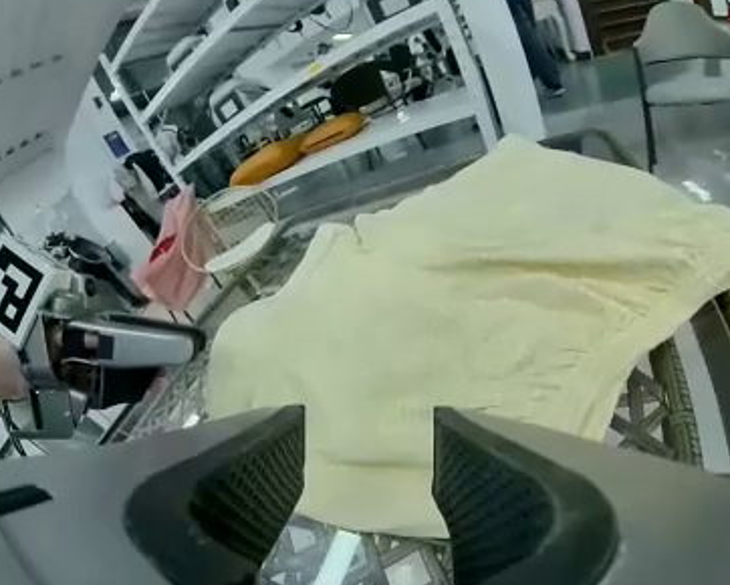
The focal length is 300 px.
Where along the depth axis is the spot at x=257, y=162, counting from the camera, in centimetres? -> The spot at x=257, y=162 sits about 157.1 cm away.
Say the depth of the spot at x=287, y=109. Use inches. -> 79.6 in from the camera.
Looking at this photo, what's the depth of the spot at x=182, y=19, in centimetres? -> Its depth is about 141.0 cm.
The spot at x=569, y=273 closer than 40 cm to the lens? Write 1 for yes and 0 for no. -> 1
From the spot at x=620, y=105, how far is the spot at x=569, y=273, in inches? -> I get 77.1 in.
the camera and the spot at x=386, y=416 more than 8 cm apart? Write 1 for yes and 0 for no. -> 1
